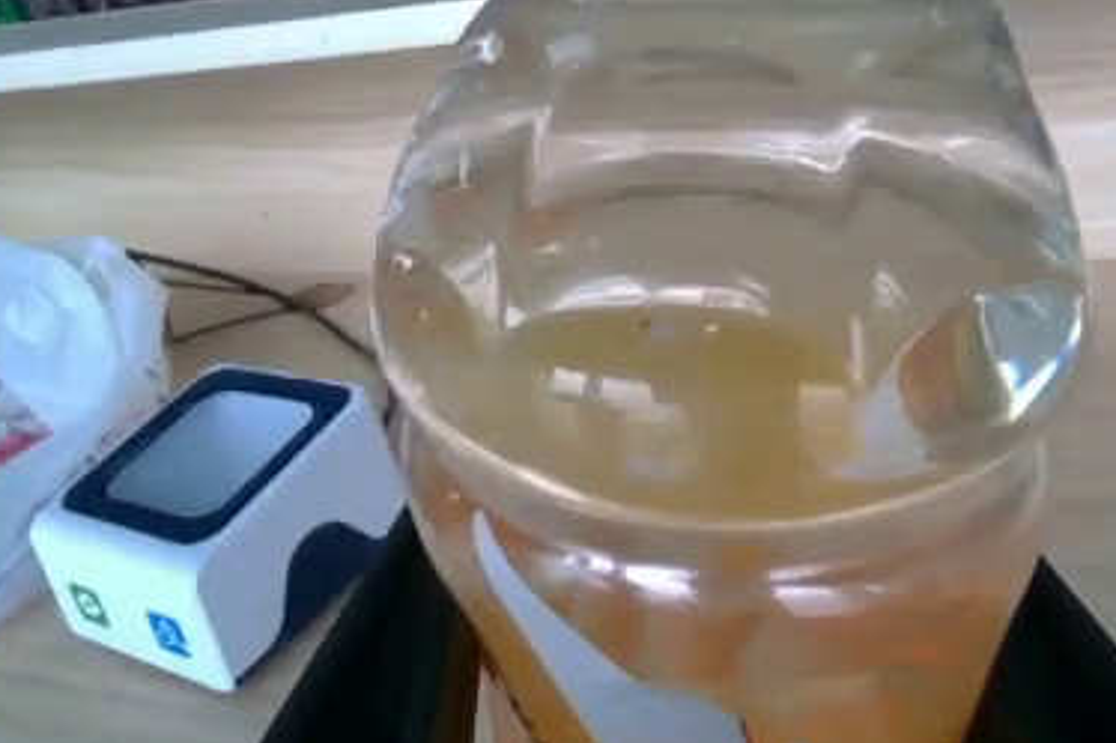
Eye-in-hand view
<question>Give me the range from the camera to the white barcode scanner box. I need it in mm. A rough figure will do.</question>
<answer>329 mm</answer>
<question>Tell me the width of the white barcode scanner box in the real world. I need it in mm. A rough figure will do.</question>
<answer>139 mm</answer>
